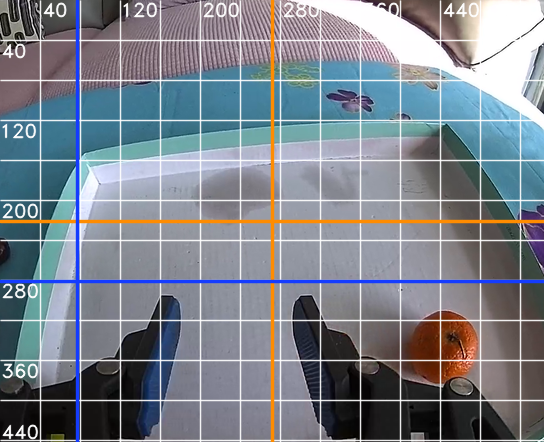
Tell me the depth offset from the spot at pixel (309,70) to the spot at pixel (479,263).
-0.170 m.
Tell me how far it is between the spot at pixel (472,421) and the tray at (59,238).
0.217 m.
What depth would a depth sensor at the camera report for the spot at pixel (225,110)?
0.296 m.
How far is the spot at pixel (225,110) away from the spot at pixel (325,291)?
0.200 m.
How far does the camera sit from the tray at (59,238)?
0.172 m.
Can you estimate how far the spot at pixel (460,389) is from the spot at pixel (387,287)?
0.110 m.
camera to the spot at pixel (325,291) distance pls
0.176 m.
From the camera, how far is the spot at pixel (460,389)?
0.068 m.
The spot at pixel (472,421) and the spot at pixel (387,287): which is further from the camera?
The spot at pixel (387,287).
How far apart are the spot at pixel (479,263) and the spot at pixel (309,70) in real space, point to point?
0.280 m.
